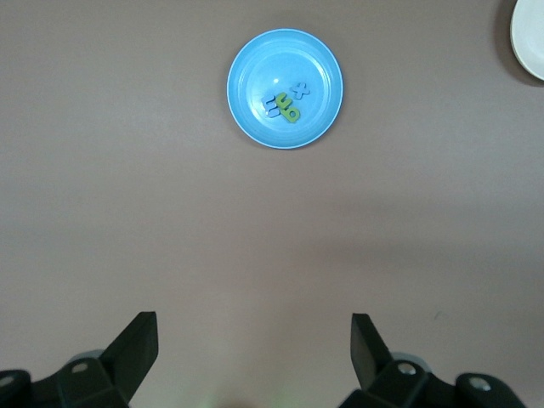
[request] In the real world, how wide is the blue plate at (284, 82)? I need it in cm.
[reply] About 19.9 cm.
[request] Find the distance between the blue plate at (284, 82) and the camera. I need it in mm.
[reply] About 581 mm.
